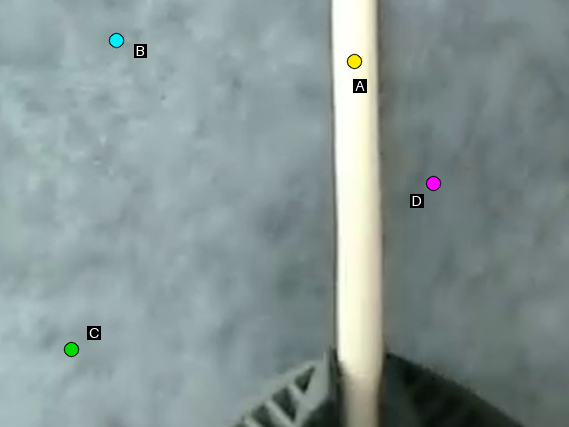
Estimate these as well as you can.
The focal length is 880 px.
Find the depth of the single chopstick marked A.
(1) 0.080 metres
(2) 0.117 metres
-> (2) 0.117 metres
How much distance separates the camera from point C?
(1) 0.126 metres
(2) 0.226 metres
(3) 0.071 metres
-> (1) 0.126 metres
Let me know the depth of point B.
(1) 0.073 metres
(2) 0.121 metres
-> (2) 0.121 metres
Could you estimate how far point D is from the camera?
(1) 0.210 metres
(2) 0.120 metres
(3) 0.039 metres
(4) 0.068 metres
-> (2) 0.120 metres
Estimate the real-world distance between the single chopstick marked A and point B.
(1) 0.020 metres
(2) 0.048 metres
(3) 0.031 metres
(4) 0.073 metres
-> (3) 0.031 metres
